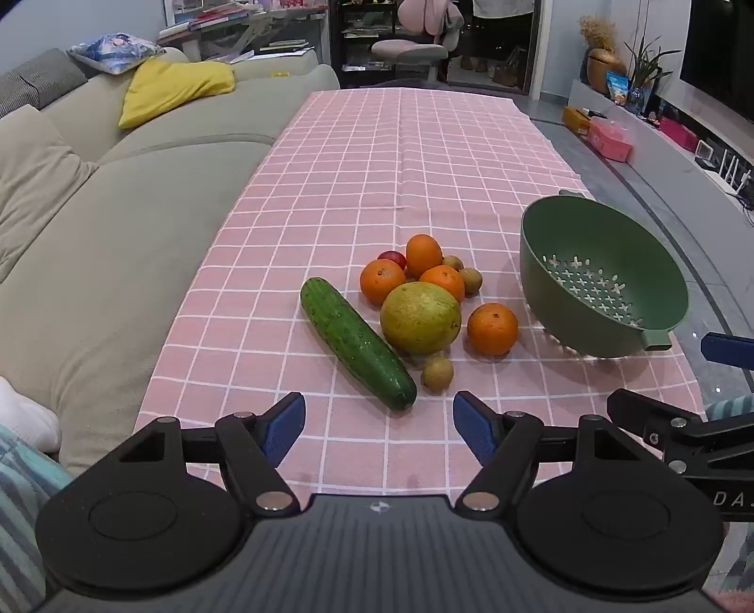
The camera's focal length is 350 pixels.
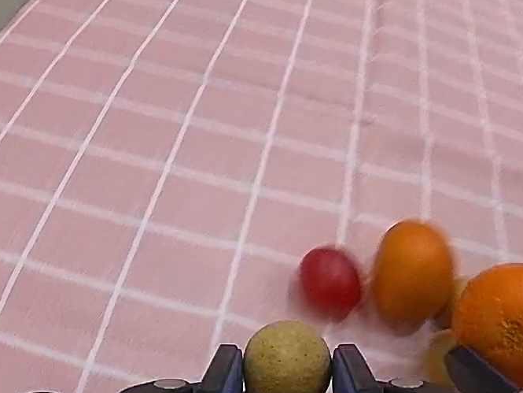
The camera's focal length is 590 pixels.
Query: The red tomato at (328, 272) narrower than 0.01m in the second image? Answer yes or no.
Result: no
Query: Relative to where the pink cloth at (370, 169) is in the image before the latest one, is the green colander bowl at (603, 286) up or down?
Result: down
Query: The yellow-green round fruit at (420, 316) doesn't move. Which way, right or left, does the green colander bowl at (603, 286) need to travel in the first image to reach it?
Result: left
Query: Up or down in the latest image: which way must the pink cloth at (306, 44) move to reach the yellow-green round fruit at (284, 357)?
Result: down
